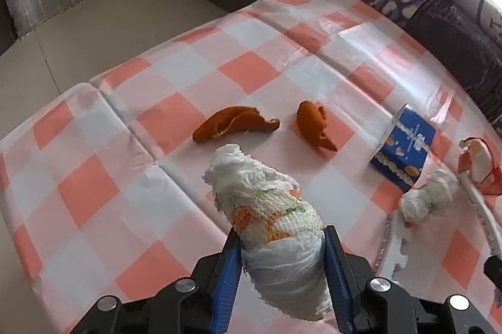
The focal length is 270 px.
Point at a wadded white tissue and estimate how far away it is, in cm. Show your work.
Pixel: (271, 217)
Edges: (242, 247), (317, 213)
Apparent span = sqrt((317 - 242)**2 + (247 - 213)**2) = 82 px
Physical span ~ 3.5 cm
Depth = focal length * physical span / apparent span = 270 * 3.5 / 82 = 11.5 cm
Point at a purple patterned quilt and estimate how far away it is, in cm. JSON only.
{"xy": [454, 0], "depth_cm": 42.5}
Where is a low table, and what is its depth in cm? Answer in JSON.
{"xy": [123, 160], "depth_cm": 22.7}
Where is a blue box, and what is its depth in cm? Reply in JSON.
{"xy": [404, 147], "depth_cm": 28.5}
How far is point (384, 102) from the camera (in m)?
0.334
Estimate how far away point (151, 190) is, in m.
0.222
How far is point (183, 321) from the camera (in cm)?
6.2
